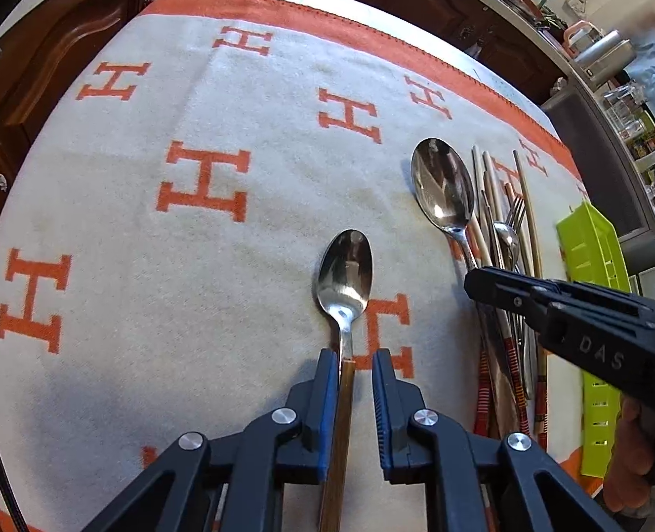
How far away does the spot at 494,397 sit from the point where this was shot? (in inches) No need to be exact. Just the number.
6
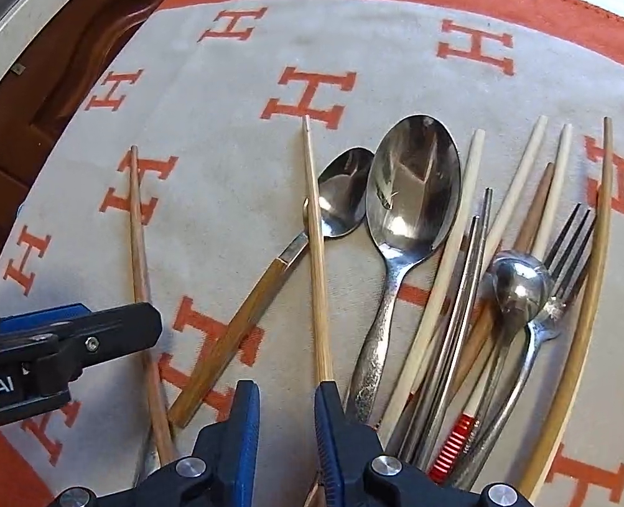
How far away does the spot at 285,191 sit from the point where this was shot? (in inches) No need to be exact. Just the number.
7
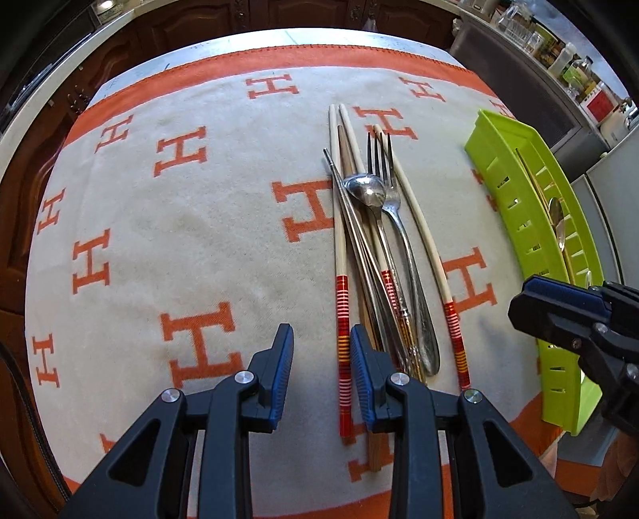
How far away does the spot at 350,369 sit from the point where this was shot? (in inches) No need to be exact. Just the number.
5
